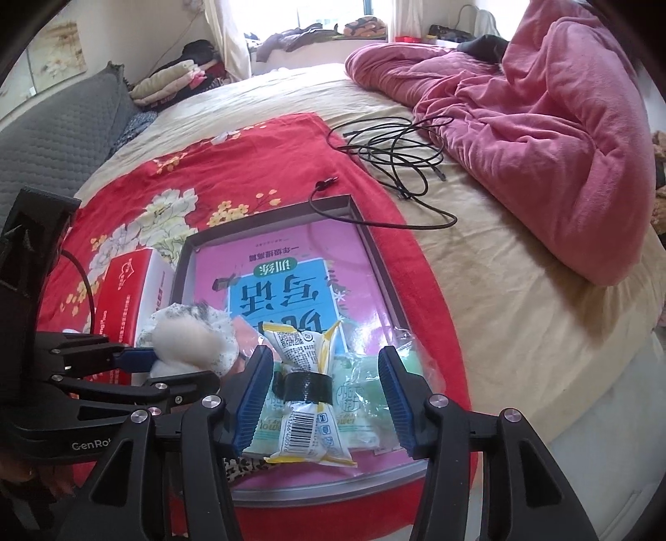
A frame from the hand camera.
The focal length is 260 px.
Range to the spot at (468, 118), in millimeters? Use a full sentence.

Along the camera's viewing axis, the spot at (468, 118) is 352 mm out.

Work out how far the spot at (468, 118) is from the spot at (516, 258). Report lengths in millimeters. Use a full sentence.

A string stretched from the spot at (468, 118) to the spot at (516, 258) would measure 291 mm.

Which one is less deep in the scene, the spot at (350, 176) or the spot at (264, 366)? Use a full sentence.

The nearer to the camera, of the spot at (350, 176) and the spot at (264, 366), is the spot at (264, 366).

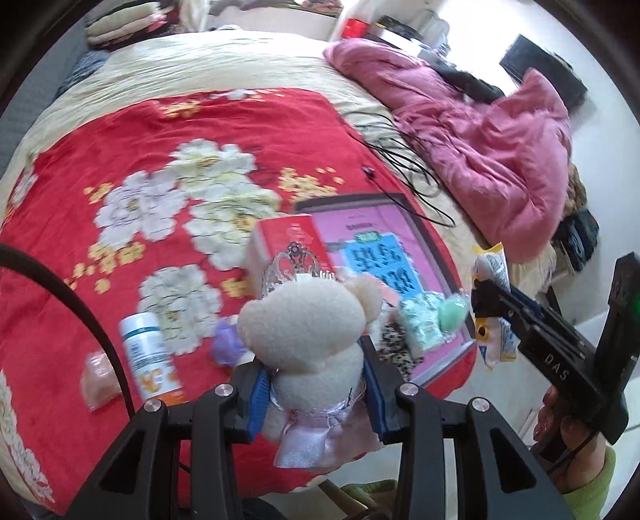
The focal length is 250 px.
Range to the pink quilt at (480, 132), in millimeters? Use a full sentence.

Along the camera's viewing axis, the pink quilt at (480, 132) is 497 mm out.

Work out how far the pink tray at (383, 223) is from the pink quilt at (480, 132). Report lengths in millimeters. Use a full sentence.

A string stretched from the pink tray at (383, 223) to the pink quilt at (480, 132) would measure 489 mm.

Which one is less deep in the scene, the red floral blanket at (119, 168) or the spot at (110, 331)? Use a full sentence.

The nearer to the camera, of the red floral blanket at (119, 168) and the spot at (110, 331), is the spot at (110, 331).

